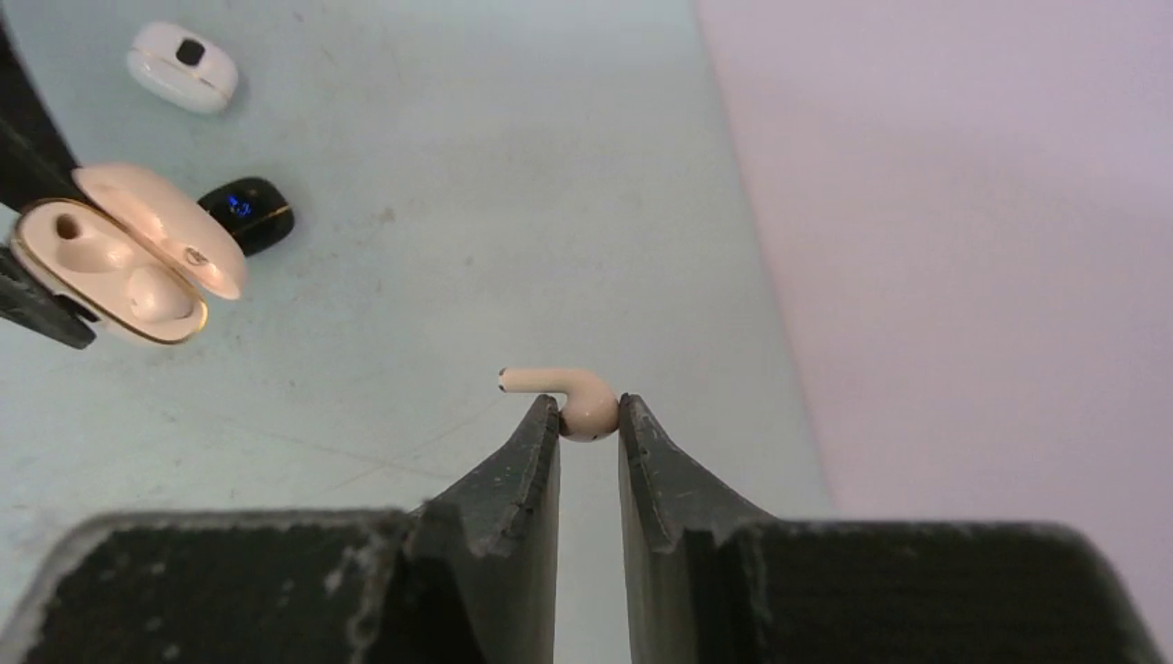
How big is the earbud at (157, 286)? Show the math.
Actual size ≈ 1.7 cm
Edges: (152, 265), (165, 320)
Size in the image = sqrt((165 - 152)^2 + (320 - 265)^2) = 57 px
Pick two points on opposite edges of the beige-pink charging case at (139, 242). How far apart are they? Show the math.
Actual size ≈ 4.3 cm
Edges: (86, 307), (181, 193)
Size in the image = sqrt((181 - 86)^2 + (307 - 193)^2) = 148 px
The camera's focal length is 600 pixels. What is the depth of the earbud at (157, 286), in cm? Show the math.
Depth = focal length * actual size / size in the image = 600 * 1.7 / 57 = 17.9 cm
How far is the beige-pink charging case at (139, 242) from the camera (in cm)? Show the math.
Depth = focal length * actual size / size in the image = 600 * 4.3 / 148 = 17.4 cm
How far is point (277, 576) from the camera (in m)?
0.03
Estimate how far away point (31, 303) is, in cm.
17.6
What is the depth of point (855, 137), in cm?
60.0
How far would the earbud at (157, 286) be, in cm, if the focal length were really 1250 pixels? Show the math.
Depth = focal length * actual size / size in the image = 1250 * 1.7 / 57 = 37.3 cm
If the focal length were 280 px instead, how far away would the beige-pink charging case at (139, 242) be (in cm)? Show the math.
Depth = focal length * actual size / size in the image = 280 * 4.3 / 148 = 8.1 cm
